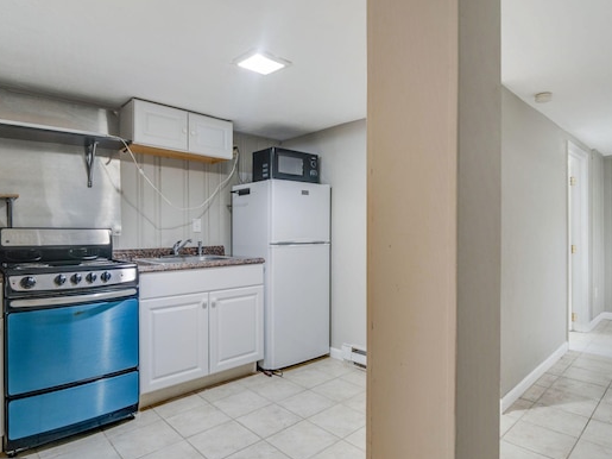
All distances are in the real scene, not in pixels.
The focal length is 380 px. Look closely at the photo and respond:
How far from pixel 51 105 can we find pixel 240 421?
8.09ft

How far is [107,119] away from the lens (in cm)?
292

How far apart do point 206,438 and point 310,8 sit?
234cm

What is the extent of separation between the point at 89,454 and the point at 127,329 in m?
0.69

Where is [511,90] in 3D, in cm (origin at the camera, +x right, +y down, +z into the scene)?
(142, -95, 253)

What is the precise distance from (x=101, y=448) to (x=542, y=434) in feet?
8.40

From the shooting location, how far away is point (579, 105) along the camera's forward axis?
110 inches

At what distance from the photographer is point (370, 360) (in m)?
0.73

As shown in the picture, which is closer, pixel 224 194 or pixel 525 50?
pixel 525 50

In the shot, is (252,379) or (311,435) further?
(252,379)

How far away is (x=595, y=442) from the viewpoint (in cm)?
208

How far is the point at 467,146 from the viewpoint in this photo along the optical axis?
0.63 meters

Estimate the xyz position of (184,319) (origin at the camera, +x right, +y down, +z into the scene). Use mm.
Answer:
(-872, 650, 2762)

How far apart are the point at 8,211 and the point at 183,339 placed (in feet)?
4.68

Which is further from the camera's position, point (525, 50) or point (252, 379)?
point (252, 379)

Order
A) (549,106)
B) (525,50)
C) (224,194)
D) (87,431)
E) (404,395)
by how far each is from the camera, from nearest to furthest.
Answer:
(404,395) → (525,50) → (87,431) → (549,106) → (224,194)

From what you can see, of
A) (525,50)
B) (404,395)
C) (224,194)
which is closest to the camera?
(404,395)

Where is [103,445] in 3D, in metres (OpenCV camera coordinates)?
(-1.14, 1.22, 2.18)

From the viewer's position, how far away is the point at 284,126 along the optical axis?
355cm

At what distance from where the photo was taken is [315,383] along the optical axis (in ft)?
9.77

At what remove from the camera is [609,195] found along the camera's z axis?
4895mm

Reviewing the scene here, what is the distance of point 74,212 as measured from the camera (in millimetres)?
2848

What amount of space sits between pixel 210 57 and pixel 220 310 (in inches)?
70.9
